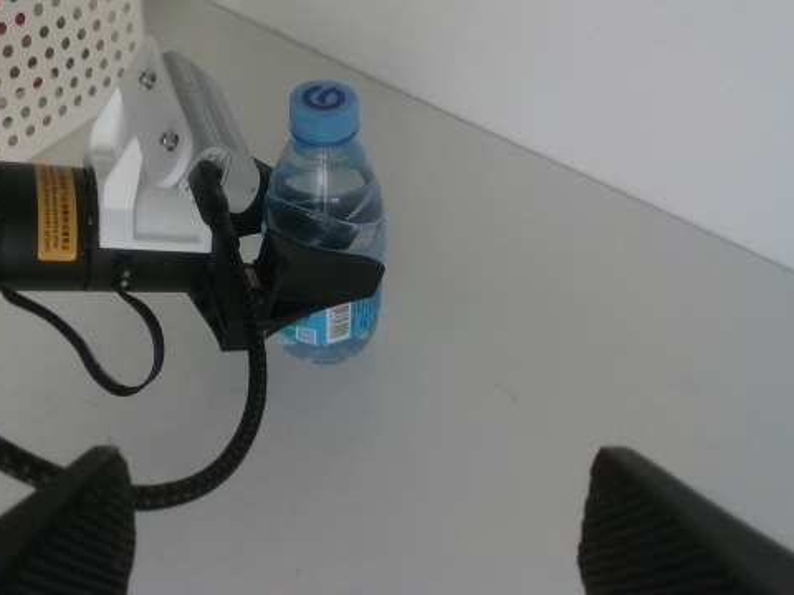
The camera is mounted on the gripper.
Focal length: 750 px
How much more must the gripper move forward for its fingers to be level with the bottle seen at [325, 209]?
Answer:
Around 24.3 centimetres.
